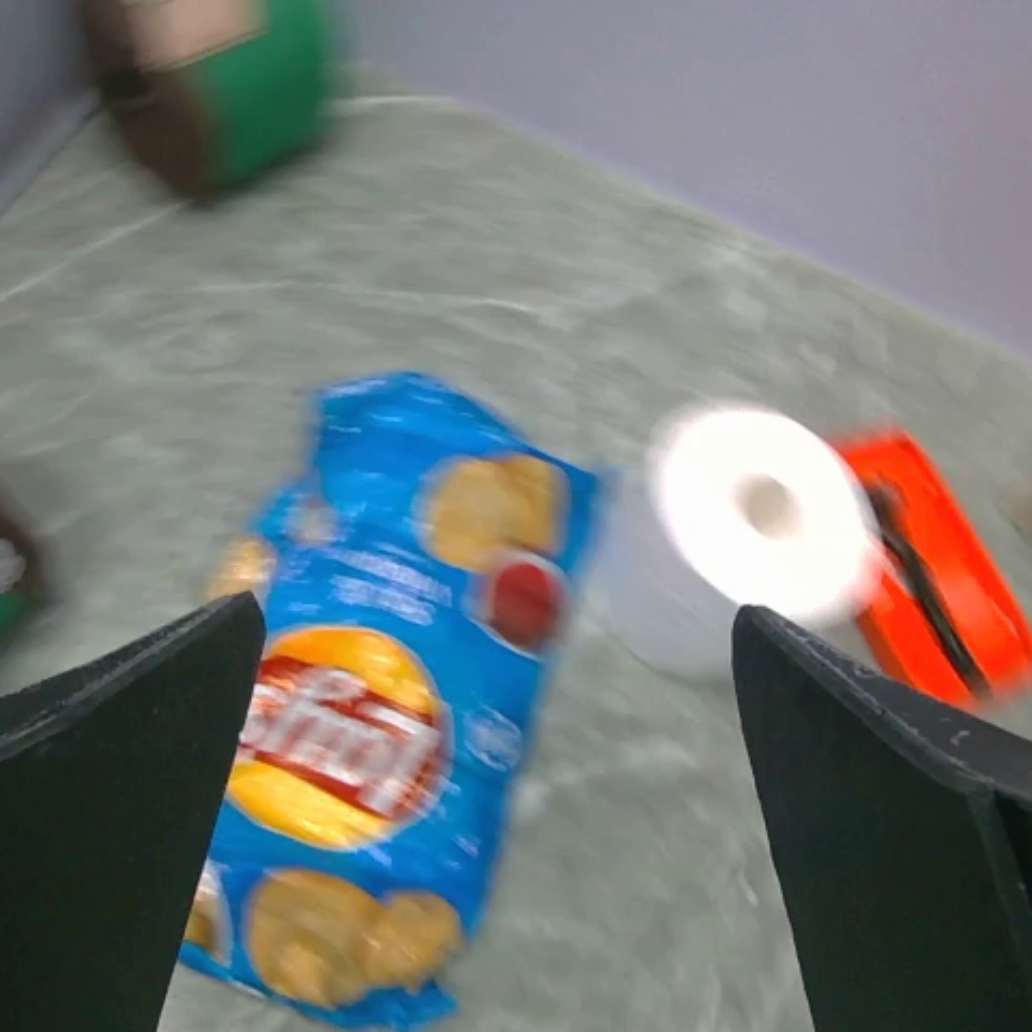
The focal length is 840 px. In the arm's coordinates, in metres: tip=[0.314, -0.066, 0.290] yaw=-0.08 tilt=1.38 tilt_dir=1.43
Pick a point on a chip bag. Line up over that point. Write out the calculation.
Chip bag: at (411, 568)
Spot straight below the gripper: (345, 821)
Error right in the image ~ 0.017 m
Error up in the image ~ 0.115 m
Image right, in the arm's axes = (cos(yaw), sin(yaw)) = (cos(-0.08), sin(-0.08)) = (0.997, -0.080)
Image up, in the arm's axes = (-sin(yaw), cos(yaw)) = (0.080, 0.997)
Move = error right * image right + error up * image up = 0.017 * (0.997, -0.080) + 0.115 * (0.080, 0.997) = (0.026, 0.113) m
New position = tip + move = (0.314, -0.066) + (0.026, 0.113) = (0.340, 0.047) m
Length of the move = sqrt(0.026**2 + 0.113**2) = 0.116 m
Lined up before moving (within 0.02 m)? 0.116 >= 0.02, so no
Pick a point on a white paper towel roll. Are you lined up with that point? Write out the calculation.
White paper towel roll: at (740, 510)
Spot straight below the gripper: (345, 821)
Error right in the image ~ 0.158 m
Error up in the image ~ 0.136 m
Image right, in the arm's axes = (cos(yaw), sin(yaw)) = (cos(-0.08), sin(-0.08)) = (0.997, -0.080)
Image up, in the arm's axes = (-sin(yaw), cos(yaw)) = (0.080, 0.997)
Move = error right * image right + error up * image up = 0.158 * (0.997, -0.080) + 0.136 * (0.080, 0.997) = (0.168, 0.123) m
New position = tip + move = (0.314, -0.066) + (0.168, 0.123) = (0.482, 0.057) m
Length of the move = sqrt(0.168**2 + 0.123**2) = 0.208 m
Lined up (within 0.02 m)? 0.208 >= 0.02, so no
